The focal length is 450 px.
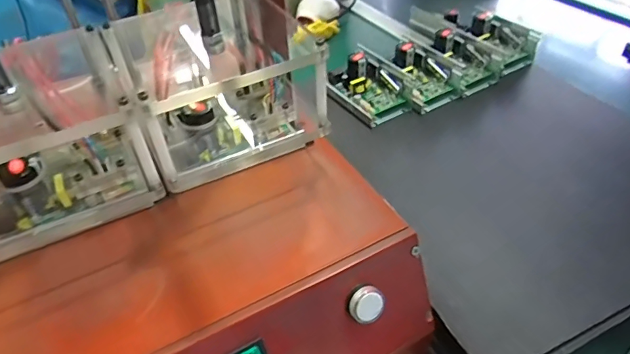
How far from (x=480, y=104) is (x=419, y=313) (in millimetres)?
354

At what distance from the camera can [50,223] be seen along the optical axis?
0.369 metres

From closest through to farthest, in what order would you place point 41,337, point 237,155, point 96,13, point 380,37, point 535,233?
1. point 41,337
2. point 237,155
3. point 535,233
4. point 380,37
5. point 96,13

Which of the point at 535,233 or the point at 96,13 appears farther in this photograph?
the point at 96,13

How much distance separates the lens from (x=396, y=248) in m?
0.365

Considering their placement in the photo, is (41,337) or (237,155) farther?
(237,155)

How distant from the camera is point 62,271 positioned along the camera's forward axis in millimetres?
356

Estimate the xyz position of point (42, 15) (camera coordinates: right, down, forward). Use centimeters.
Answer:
(-77.0, -45.8, 128.6)

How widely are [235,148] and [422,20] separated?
26.15 inches

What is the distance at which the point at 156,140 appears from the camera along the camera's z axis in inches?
13.32

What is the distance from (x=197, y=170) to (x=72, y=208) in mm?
107

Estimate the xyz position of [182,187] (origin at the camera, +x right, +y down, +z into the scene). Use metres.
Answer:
(-0.117, 0.010, 0.400)

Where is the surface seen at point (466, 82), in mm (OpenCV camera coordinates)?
(215, -135, 647)

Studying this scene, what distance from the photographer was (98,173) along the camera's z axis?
0.369 metres

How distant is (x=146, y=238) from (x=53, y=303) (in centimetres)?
7.9

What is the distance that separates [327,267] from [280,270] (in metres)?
0.037

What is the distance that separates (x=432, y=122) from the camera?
62.6 cm

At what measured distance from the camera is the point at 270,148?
1.423 feet

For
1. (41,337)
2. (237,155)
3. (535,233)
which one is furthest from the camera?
(535,233)

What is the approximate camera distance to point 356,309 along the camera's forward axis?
350 millimetres

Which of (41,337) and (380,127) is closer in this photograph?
(41,337)

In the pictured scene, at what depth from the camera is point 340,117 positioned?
64.2 cm

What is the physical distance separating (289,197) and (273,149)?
60mm
